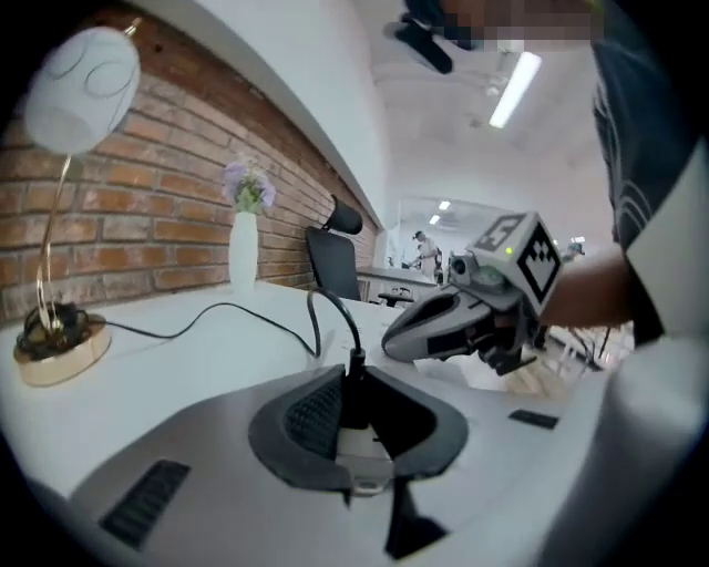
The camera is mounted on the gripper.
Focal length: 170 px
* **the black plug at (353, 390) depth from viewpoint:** 0.10 m
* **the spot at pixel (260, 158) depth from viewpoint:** 0.48 m
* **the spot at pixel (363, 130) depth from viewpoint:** 1.05 m
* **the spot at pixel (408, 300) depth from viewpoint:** 1.08 m
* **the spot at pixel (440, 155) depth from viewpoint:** 2.29 m
